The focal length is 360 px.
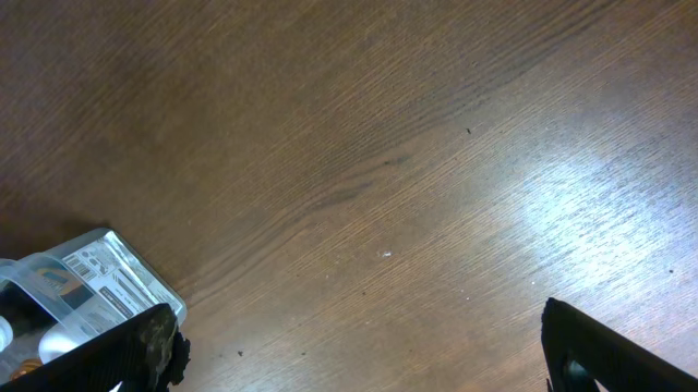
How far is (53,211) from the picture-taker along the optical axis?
1.018 ft

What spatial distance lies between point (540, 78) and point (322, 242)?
0.217 metres

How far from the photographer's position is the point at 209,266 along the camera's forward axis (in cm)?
32.0

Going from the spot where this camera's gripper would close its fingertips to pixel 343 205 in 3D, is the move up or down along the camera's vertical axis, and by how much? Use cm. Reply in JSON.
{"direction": "up", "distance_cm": 2.6}

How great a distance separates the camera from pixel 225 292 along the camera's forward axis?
32.7 cm

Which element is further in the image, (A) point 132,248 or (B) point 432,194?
(A) point 132,248

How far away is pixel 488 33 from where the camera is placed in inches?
10.22

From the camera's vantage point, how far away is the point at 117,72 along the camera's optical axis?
0.906ft

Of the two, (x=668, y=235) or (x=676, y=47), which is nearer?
(x=676, y=47)

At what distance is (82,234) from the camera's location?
0.316 metres

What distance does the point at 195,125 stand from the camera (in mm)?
286

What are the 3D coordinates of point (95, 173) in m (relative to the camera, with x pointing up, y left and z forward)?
(0.018, 0.214, 0.299)

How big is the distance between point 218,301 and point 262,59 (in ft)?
0.718

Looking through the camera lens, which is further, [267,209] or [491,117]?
[267,209]

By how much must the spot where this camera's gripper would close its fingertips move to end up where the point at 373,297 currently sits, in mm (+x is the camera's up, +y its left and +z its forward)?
(-60, -25, 228)

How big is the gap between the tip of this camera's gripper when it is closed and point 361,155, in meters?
0.204

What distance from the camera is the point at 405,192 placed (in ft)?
0.968

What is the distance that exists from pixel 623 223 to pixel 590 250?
0.112 feet

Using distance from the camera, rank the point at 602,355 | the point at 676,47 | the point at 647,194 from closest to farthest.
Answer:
the point at 602,355
the point at 676,47
the point at 647,194

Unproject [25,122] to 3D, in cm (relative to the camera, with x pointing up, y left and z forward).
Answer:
(6.0, 26.4, 28.9)

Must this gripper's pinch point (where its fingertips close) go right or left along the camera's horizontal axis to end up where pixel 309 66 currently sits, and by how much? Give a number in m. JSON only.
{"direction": "left", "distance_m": 0.028}

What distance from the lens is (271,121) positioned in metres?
0.283

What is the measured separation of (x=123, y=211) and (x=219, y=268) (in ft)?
0.316

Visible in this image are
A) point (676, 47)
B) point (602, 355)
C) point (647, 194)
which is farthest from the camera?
point (647, 194)

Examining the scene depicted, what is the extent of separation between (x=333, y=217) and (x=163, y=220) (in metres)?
0.150

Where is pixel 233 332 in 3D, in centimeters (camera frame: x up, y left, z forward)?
(-13.3, 10.7, 33.9)

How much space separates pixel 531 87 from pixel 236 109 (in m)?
0.230
